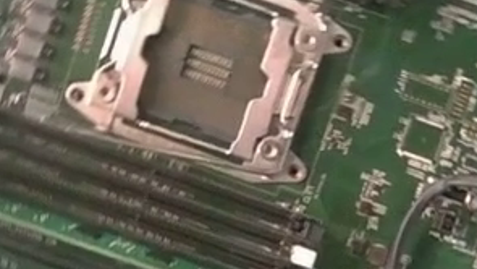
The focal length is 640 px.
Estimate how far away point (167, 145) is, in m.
0.260
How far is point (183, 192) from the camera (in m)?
0.261
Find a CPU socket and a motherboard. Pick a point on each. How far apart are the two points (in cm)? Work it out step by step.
CPU socket: at (211, 54), depth ≈ 25.9 cm
Motherboard: at (133, 111), depth ≈ 25.4 cm
Offset across the image ≈ 3.8 cm
Depth offset = 25.9 − 25.4 = 0.5 cm
Straight-line distance = √(offset across the image² + depth offset²) = √(3.8² + 0.5²) = 3.8 cm
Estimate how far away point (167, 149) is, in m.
0.258
